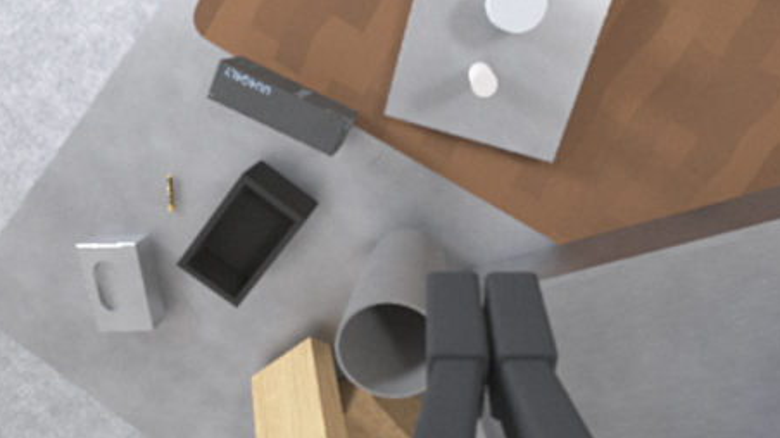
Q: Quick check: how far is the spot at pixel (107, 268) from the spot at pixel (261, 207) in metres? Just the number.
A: 0.11
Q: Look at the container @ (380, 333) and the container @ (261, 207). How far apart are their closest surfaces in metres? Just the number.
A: 0.04
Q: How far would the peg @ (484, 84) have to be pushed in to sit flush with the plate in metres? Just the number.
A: 0.05
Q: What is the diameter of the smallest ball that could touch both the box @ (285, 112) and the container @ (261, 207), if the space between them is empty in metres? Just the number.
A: 0.03
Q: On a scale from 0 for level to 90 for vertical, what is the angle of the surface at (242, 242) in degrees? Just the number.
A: 0
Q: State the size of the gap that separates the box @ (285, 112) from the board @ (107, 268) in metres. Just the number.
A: 0.12
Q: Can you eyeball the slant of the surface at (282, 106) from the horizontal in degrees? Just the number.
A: 0
